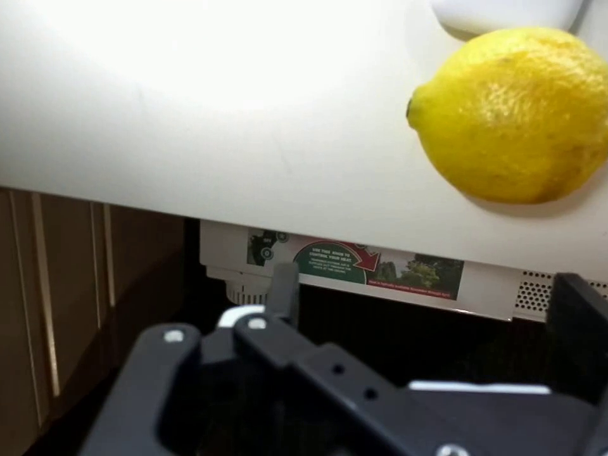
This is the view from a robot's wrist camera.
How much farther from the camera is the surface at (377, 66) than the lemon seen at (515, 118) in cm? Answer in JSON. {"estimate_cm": 6.1}
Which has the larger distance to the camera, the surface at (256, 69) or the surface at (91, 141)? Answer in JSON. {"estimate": "surface at (91, 141)"}
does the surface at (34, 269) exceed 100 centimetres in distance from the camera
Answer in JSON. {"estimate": false}
